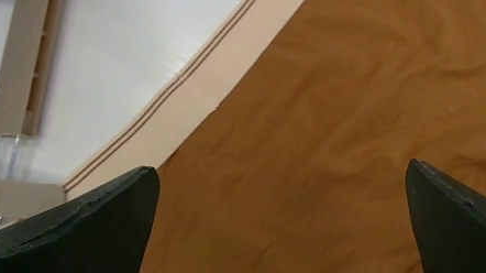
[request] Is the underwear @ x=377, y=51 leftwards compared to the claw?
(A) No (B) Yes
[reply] A
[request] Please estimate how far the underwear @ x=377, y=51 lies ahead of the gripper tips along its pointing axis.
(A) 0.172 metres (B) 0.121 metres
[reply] B
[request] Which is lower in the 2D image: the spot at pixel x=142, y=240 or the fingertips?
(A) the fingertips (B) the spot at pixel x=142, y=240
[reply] B
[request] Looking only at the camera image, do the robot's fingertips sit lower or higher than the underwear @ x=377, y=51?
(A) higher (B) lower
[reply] B
